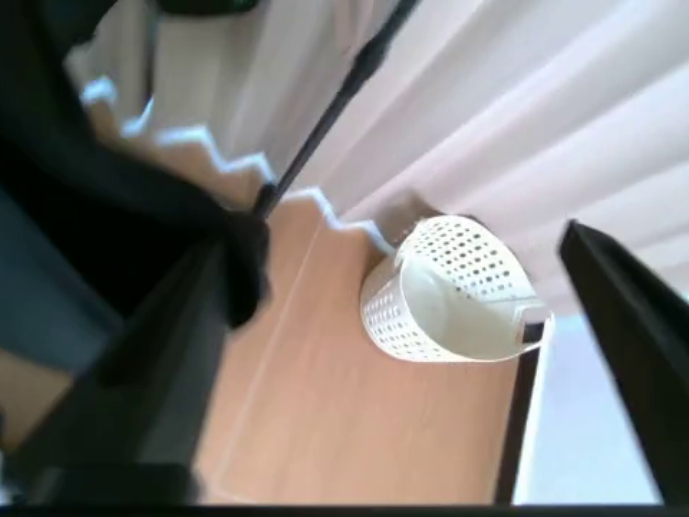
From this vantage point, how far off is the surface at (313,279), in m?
~1.388 m
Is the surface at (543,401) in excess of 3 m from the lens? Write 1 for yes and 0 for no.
0
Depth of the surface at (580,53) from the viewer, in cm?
~70.7 cm
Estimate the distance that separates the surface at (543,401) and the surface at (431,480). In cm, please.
~42.3 cm
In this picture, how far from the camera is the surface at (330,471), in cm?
~125.8 cm
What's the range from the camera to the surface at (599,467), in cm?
~116.2 cm
